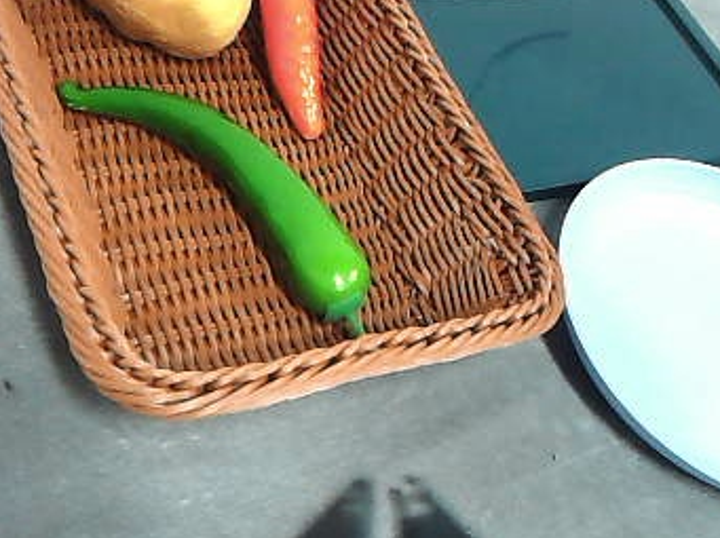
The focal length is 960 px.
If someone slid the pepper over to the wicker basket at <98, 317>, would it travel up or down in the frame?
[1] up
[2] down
[2] down

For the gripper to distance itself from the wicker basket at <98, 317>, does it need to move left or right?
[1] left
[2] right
[2] right

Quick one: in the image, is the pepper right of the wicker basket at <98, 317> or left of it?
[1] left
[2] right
[2] right

